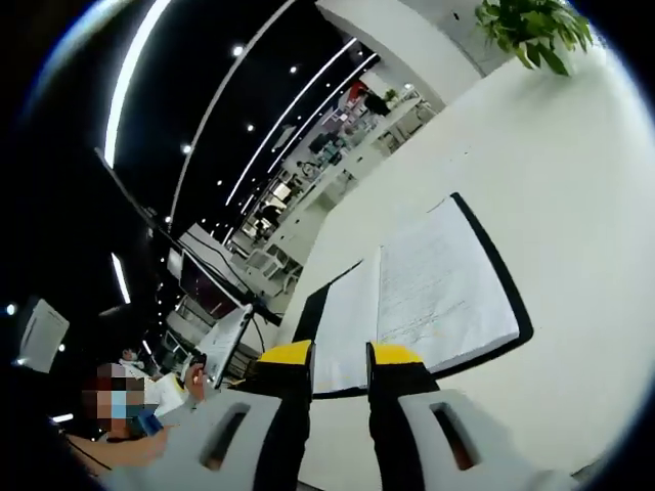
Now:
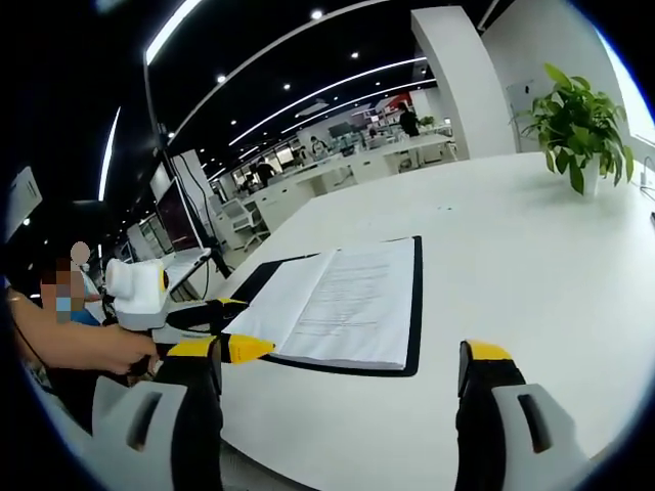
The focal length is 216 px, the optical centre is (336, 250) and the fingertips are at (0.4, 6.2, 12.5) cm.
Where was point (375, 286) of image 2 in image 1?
[441, 264]
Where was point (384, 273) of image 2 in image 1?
[443, 246]
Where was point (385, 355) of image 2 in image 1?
[496, 330]
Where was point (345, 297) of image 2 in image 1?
[416, 289]
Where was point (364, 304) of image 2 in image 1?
[441, 287]
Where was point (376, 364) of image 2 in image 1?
[491, 344]
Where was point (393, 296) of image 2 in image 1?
[467, 263]
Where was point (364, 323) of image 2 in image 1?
[453, 307]
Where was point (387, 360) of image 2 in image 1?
[502, 334]
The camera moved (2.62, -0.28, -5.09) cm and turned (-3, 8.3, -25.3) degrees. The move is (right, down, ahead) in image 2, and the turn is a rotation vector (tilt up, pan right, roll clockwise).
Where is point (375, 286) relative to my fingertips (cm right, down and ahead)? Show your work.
Same point in image 1: (441, 264)
Lens distortion: too large to triangulate
Depth by eye ≈ 35.0 cm
Right of the camera ≈ 6.4 cm
Down from the camera ≈ 6.0 cm
Offset = (right, down, depth) - fingertips = (6.4, 6.0, 35.0) - (0.4, 6.2, 12.5) = (6.0, -0.2, 22.5) cm
Would the fingertips close on that exact spot? no
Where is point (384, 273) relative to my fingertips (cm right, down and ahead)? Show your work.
Same point in image 1: (443, 246)
Lens distortion: too large to triangulate
Depth by eye ≈ 37.1 cm
Right of the camera ≈ 8.4 cm
Down from the camera ≈ 4.1 cm
Offset = (right, down, depth) - fingertips = (8.4, 4.1, 37.1) - (0.4, 6.2, 12.5) = (8.0, -2.1, 24.6) cm
Would the fingertips close on that exact spot? no
